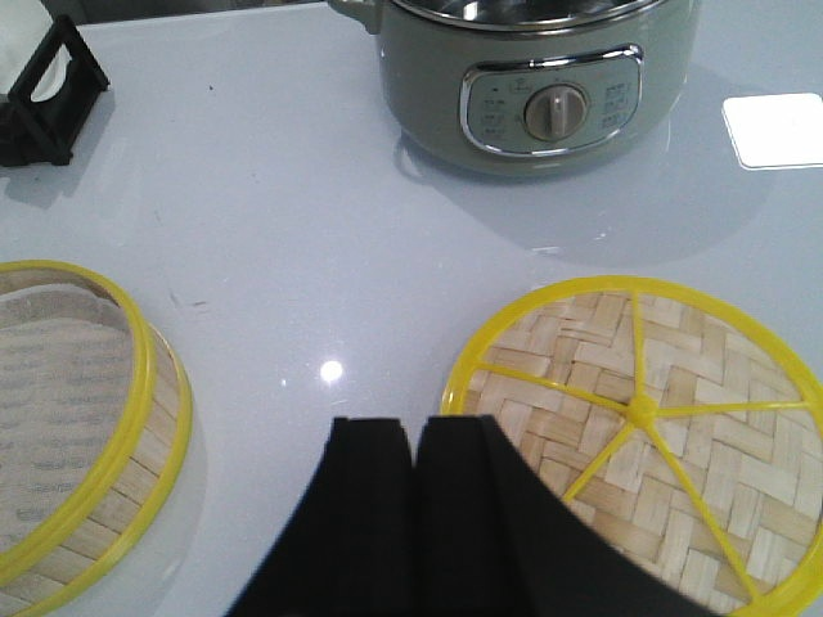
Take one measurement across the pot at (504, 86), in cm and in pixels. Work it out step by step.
Real size ≈ 22.0 cm
Edge pixels: (383, 87), (680, 87)
Size in the image = 680 − 383 = 297 px
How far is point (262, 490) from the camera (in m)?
0.384
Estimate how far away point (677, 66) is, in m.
0.449
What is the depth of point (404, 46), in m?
0.436
